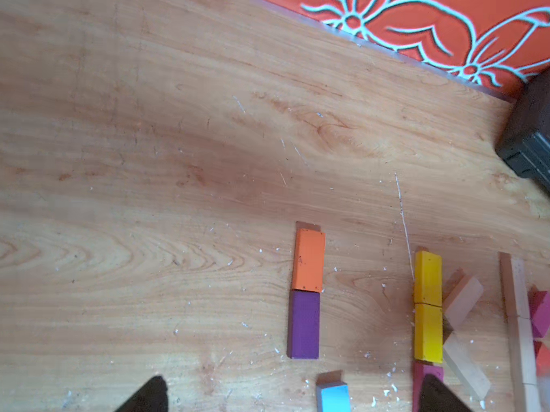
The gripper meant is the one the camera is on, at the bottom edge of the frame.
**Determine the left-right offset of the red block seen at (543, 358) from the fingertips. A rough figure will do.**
330 millimetres right

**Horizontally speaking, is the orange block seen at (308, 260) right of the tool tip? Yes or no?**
Yes

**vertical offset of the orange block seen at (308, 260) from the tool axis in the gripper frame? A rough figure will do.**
63 millimetres down

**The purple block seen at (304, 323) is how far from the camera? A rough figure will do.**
268 millimetres

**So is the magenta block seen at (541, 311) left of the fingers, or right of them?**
Right

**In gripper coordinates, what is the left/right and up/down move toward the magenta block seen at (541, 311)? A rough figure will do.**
344 millimetres right and 171 millimetres down

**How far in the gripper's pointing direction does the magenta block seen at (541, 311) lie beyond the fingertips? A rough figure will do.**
229 millimetres

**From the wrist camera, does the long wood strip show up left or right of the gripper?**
Right

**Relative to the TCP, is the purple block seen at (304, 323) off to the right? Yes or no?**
Yes

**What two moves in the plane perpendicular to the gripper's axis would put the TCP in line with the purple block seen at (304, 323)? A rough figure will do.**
12 millimetres right and 106 millimetres down

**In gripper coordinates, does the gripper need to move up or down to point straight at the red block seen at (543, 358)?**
Down

